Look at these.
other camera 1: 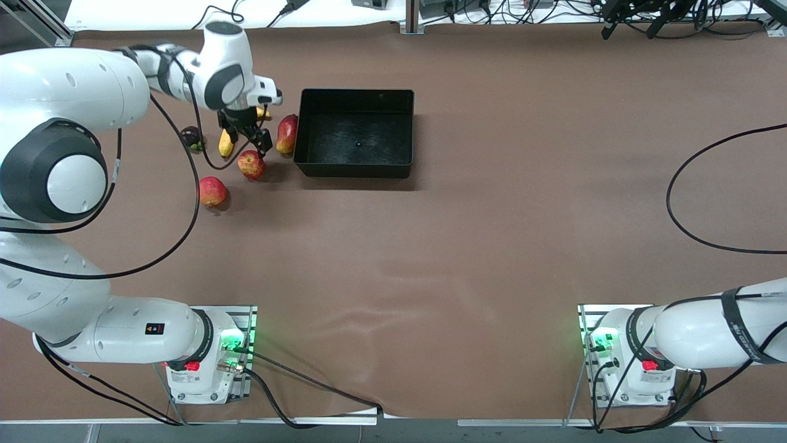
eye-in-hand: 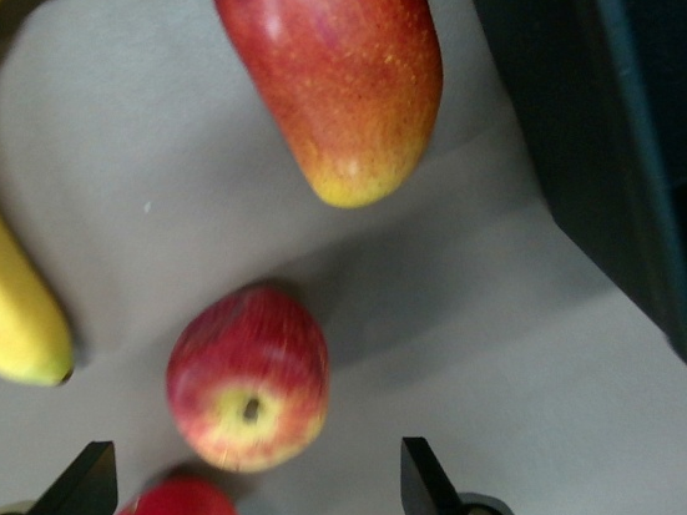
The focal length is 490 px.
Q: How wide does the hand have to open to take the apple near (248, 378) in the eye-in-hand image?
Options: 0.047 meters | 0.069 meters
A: 0.069 meters
